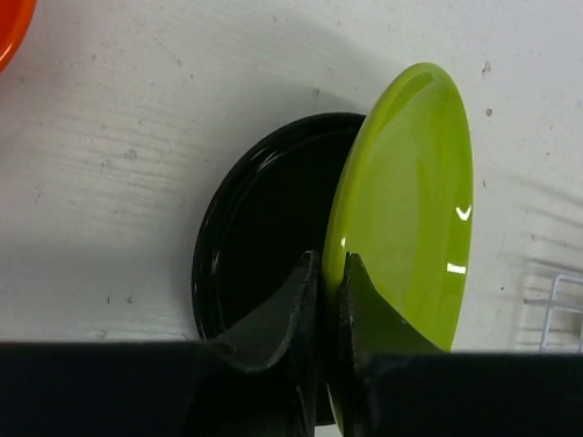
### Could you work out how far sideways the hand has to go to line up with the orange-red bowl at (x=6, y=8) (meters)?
left: 0.083 m

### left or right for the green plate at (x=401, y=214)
right

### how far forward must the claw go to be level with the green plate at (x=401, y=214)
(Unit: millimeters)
about 48 mm

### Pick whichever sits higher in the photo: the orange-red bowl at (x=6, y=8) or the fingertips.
the orange-red bowl at (x=6, y=8)

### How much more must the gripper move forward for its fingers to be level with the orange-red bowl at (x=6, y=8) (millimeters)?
about 38 mm

